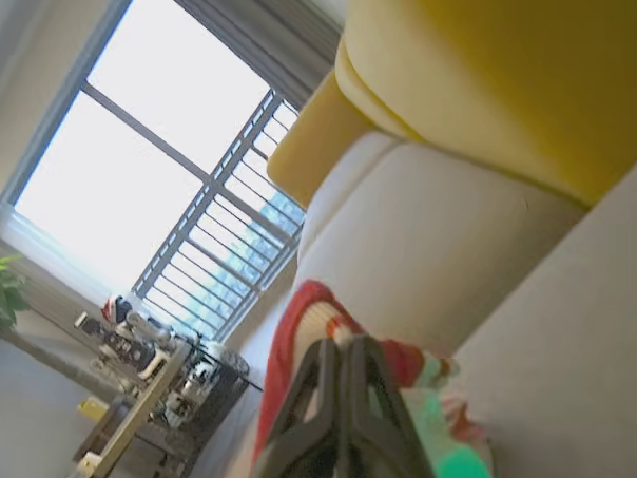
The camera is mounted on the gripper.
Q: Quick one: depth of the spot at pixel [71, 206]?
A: 4.09 m
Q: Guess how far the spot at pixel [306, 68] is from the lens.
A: 3.54 m
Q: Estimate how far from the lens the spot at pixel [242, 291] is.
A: 4.17 m
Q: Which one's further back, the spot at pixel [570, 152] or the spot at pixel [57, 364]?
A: The spot at pixel [57, 364]
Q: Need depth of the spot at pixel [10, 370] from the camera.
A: 3.34 m
